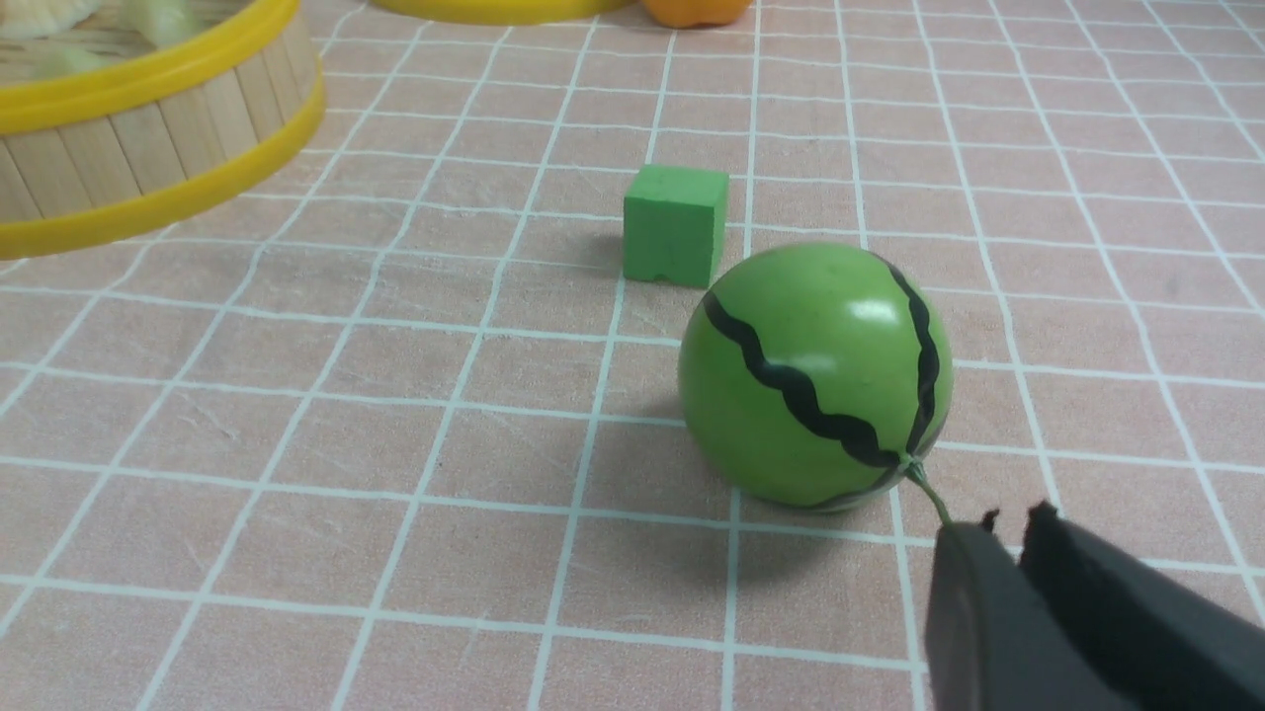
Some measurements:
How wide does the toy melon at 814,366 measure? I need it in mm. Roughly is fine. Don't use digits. seventy-four millimetres
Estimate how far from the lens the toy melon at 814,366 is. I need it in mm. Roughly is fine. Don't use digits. two hundred twenty-three millimetres
